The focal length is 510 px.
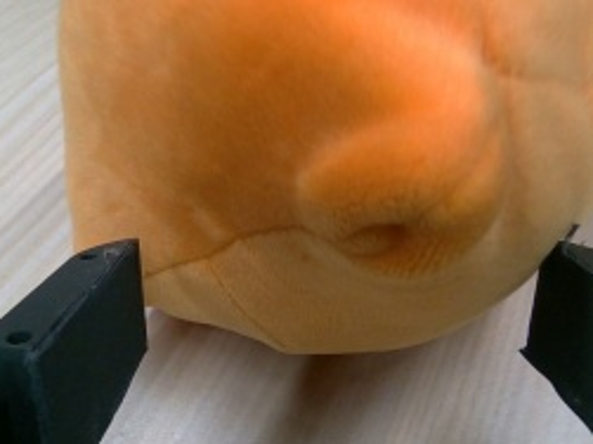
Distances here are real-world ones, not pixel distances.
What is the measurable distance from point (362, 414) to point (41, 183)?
14.7 centimetres

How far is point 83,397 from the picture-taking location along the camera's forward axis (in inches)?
2.91

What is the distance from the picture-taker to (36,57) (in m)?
0.257

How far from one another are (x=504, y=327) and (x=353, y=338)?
0.182 feet

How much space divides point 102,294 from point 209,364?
2.54 inches

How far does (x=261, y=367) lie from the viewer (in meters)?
0.138

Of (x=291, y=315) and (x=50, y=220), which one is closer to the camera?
(x=291, y=315)

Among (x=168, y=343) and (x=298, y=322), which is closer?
(x=298, y=322)

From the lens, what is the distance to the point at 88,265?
0.285 feet

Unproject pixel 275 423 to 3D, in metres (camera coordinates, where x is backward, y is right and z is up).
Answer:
(-0.128, -0.005, -0.051)

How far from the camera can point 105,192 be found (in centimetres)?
10.1

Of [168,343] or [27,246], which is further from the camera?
[27,246]

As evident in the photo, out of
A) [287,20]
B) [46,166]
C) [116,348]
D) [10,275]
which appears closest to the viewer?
[287,20]

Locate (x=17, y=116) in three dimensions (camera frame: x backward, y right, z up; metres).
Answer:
(-0.225, -0.122, 0.046)

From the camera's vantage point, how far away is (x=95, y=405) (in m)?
0.078

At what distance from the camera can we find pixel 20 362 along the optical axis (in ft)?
0.204

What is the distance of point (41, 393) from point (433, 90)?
0.216ft

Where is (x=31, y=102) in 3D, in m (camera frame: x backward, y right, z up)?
(-0.231, -0.119, 0.053)

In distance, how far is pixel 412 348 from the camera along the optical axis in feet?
0.451

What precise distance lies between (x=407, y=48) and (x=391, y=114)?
0.039 feet

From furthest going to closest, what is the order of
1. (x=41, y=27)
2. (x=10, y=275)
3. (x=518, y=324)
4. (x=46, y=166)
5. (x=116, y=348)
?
(x=41, y=27) > (x=46, y=166) > (x=10, y=275) > (x=518, y=324) > (x=116, y=348)

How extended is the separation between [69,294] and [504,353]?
0.356 feet

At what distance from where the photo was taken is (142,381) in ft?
0.455
